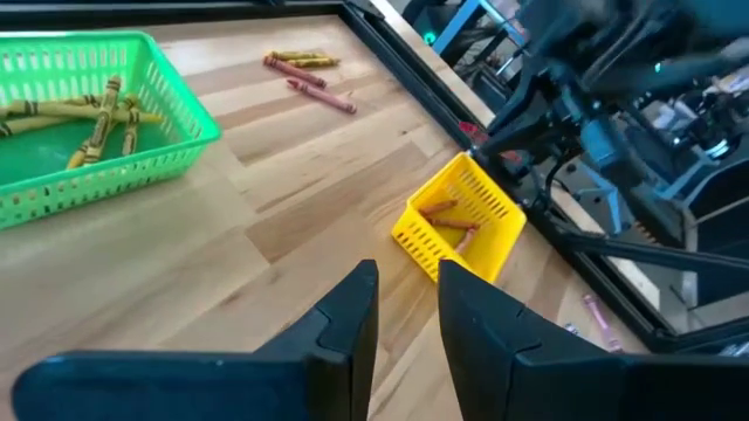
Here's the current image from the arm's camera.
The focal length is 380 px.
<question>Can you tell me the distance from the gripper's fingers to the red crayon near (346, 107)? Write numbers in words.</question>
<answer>Forty centimetres</answer>
